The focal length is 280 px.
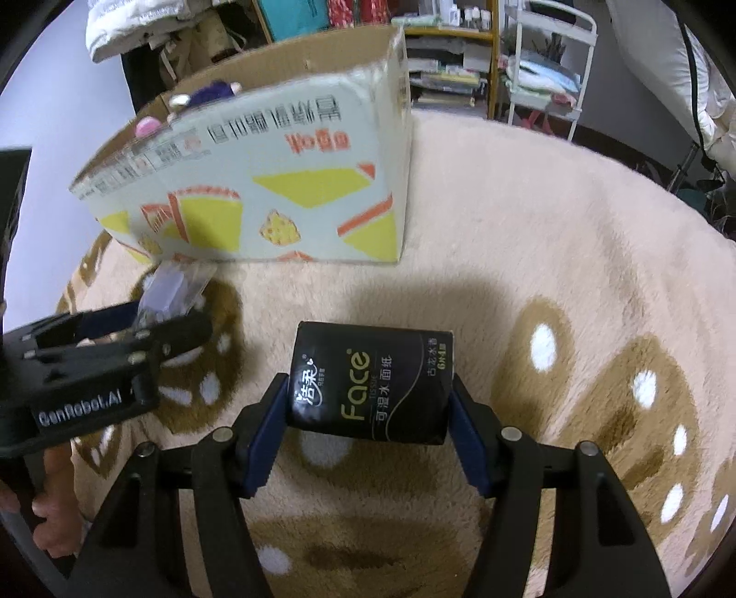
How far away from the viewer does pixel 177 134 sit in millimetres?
85

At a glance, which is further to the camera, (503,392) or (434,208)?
(434,208)

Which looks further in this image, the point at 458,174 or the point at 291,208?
the point at 458,174

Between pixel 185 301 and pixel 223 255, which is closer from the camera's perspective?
pixel 185 301

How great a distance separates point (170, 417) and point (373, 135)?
0.197m

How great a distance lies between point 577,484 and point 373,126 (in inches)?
5.07

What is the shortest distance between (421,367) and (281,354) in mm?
83

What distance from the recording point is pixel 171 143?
3.49 inches

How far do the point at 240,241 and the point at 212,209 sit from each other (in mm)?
31

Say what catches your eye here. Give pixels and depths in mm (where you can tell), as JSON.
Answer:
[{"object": "box", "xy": [276, 184], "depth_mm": 114}, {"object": "black tissue pack", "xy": [373, 377], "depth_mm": 103}, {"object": "white rack", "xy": [548, 69]}, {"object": "zip bag", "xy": [170, 290], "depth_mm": 142}, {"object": "beige plush rug", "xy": [552, 239], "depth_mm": 157}]

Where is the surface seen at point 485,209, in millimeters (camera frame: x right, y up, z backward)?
(81, 65, -174)

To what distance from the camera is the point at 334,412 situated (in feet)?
0.333

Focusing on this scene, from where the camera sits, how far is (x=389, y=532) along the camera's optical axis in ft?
0.341

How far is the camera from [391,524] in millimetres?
106

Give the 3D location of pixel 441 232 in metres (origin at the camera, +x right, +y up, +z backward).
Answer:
(0.047, 0.046, -0.171)

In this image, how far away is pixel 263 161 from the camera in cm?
10.2

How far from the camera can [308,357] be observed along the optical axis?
0.108m

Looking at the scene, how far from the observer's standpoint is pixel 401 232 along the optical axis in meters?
0.151
